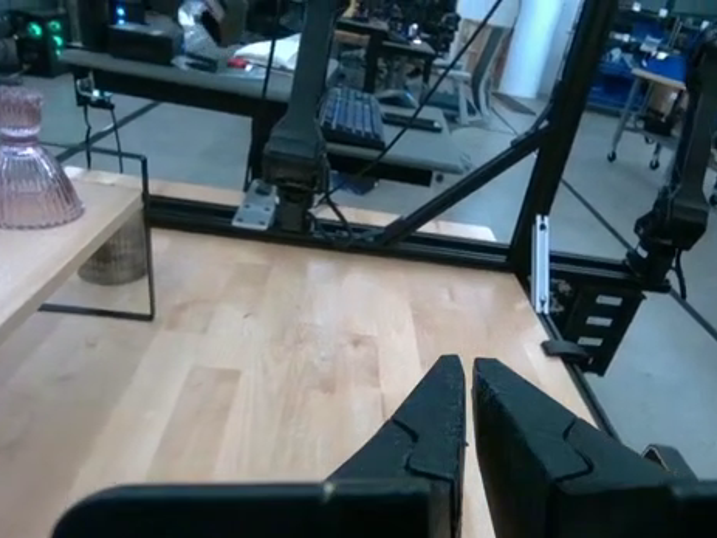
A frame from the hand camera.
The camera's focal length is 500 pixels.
Measured along the approach axis, the fingertips are short of the pink holder at [27, 196] by 27.1 centimetres.
The side-to-side move that centers the gripper on the pink holder at [27, 196] is 30.1 centimetres left.
